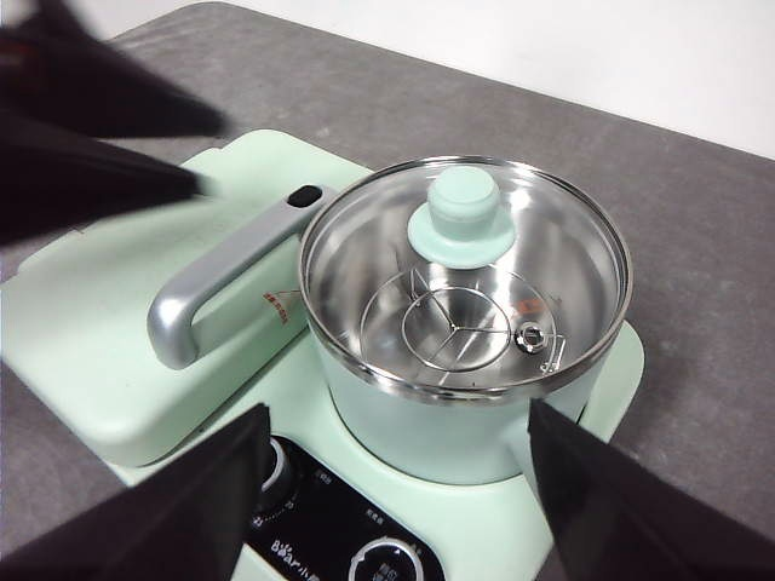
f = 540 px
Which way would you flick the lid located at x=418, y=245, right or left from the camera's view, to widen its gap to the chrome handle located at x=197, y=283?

right

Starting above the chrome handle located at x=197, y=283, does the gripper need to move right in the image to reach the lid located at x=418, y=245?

yes

